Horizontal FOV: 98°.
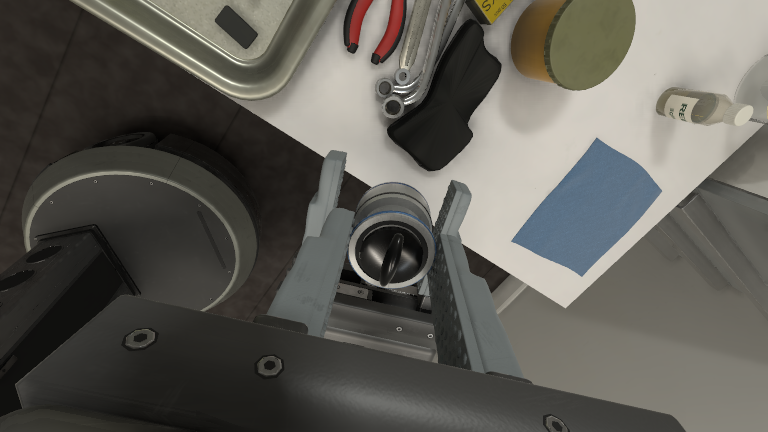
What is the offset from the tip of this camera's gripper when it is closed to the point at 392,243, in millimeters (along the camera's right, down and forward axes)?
(0, 0, -20)

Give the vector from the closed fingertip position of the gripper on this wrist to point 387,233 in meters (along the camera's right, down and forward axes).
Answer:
(-0.002, -0.004, -0.018)

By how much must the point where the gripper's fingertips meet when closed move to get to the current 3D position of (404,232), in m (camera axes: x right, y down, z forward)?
(0.005, -0.005, -0.018)

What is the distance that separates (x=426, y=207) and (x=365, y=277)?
44 millimetres

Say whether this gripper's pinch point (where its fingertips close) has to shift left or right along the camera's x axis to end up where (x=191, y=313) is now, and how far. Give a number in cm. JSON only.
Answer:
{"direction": "left", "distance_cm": 3.8}

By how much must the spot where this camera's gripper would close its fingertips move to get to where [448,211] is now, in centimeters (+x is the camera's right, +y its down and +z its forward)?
(3.4, -1.4, 4.3)

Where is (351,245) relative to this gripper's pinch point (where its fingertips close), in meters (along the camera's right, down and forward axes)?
(-0.017, 0.001, -0.010)

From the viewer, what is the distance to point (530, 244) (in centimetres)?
48.0

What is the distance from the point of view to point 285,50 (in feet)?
0.926

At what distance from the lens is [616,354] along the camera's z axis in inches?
43.99

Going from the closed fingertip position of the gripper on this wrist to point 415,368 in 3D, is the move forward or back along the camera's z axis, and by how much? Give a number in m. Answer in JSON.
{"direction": "back", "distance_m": 0.090}

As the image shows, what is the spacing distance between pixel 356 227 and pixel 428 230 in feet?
0.097

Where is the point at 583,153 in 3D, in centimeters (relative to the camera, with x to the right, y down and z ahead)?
(25.3, -7.9, 42.7)

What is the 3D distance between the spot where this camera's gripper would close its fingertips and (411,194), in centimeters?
2.4

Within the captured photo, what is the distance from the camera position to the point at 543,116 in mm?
390

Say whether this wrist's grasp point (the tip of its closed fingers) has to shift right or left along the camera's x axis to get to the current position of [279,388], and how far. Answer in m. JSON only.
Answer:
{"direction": "left", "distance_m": 0.020}

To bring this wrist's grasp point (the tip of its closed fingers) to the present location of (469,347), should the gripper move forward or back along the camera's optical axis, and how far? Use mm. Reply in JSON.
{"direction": "back", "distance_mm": 62}

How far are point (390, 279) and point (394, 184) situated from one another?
1.94 inches

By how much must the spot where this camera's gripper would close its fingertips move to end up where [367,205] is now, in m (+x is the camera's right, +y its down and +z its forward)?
(-0.011, -0.016, 0.002)

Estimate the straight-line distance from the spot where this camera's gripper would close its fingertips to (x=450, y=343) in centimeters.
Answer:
6.0
